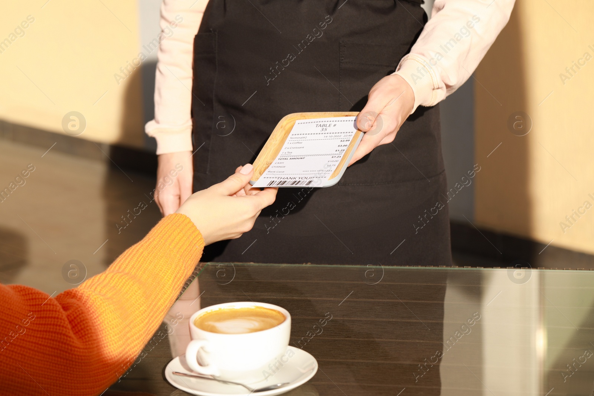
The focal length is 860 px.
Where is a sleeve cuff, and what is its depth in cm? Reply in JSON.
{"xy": [419, 79], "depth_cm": 128.4}
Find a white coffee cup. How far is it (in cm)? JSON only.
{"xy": [237, 347], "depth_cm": 87.3}
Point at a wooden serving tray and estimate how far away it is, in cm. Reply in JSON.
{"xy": [283, 135], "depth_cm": 121.2}
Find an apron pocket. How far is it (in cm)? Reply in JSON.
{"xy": [355, 99], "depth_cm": 135.4}
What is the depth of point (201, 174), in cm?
142.8
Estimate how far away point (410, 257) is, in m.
1.412
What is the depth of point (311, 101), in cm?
134.9
